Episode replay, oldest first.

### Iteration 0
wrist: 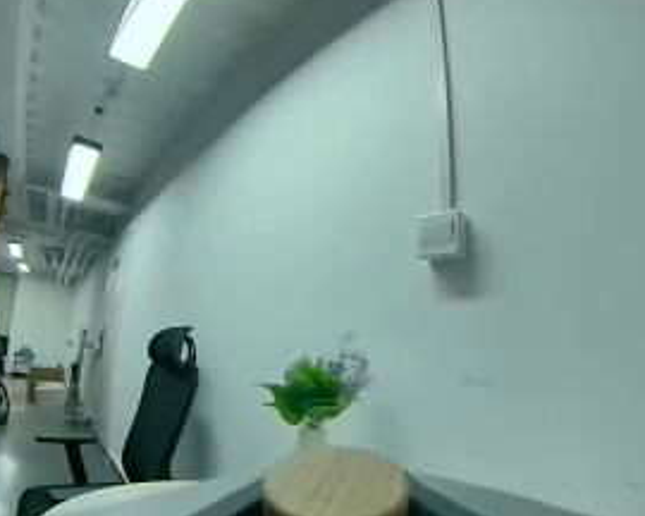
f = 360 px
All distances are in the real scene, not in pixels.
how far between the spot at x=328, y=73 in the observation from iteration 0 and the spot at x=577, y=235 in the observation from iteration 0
1043mm
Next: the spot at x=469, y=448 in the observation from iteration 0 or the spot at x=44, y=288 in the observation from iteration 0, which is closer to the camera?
The spot at x=469, y=448 in the observation from iteration 0

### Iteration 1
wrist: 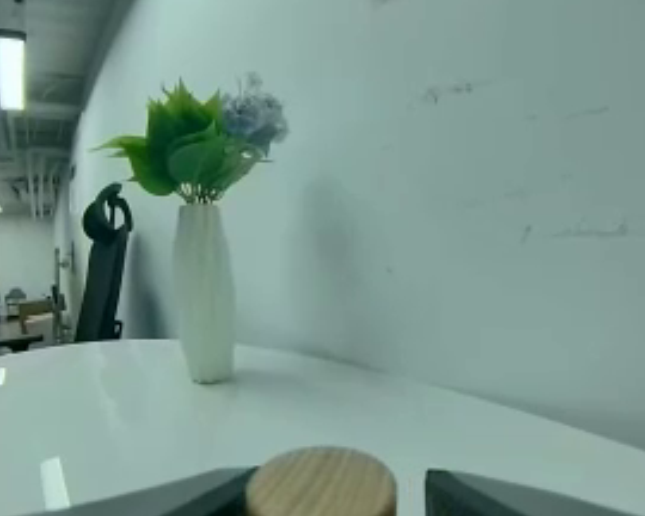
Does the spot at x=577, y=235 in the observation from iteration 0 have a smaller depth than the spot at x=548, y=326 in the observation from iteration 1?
No
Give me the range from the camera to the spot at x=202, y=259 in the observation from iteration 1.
420mm
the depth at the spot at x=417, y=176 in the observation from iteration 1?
391mm
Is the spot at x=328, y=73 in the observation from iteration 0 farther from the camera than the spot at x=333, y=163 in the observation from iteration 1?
Yes
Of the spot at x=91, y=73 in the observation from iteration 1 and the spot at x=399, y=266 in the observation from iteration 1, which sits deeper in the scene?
The spot at x=91, y=73 in the observation from iteration 1
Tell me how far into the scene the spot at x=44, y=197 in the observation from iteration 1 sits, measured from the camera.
4638mm
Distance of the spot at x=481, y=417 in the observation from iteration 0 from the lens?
544mm
